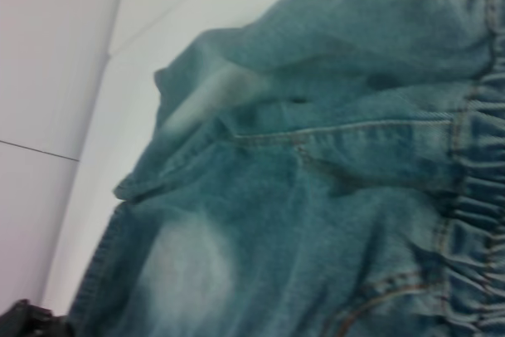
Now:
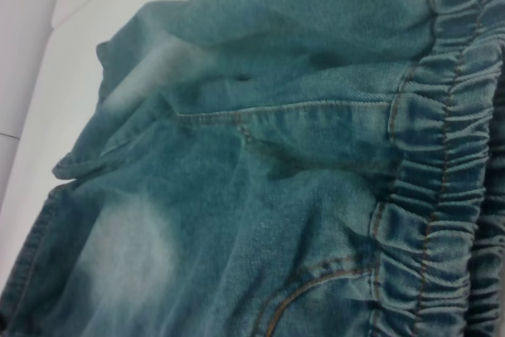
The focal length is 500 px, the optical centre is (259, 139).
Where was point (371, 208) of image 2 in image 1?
[435, 224]
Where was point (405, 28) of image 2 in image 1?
[465, 49]
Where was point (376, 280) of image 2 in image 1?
[442, 295]
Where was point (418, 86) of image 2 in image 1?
[481, 104]
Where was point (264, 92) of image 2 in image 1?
[322, 113]
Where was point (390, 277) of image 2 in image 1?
[456, 291]
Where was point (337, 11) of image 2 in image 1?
[395, 34]
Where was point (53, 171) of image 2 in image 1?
[113, 191]
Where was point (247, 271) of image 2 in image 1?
[310, 287]
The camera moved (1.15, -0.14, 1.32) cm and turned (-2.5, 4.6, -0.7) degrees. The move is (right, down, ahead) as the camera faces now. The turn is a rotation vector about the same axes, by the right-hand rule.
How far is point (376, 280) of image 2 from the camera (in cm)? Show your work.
Same point in image 1: (442, 295)
Lens distortion: small
Without the rotation = (442, 295) rotated by (2.5, -4.6, 0.7) degrees = (394, 270)
Disparity in x = 394 - 376 = 18 px
Pixels from centre = 394 - 259 = 135 px
Depth = (focal length × move right - pixels from centre × move ahead) / disparity = (500 × 1.15 - 135 × 1.32) / 18 = (575 - 178.2) / 18 = 396.8 / 18 = 22.0 cm
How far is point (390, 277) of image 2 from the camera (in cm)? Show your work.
Same point in image 1: (456, 291)
Lens distortion: small
Without the rotation = (456, 291) rotated by (2.5, -4.6, 0.7) degrees = (407, 266)
Disparity in x = 407 - 390 = 17 px
Pixels from centre = 407 - 259 = 148 px
Depth = (focal length × move right - pixels from centre × move ahead) / disparity = (500 × 1.15 - 148 × 1.32) / 17 = (575 - 195.36) / 17 = 379.64 / 17 = 22.3 cm
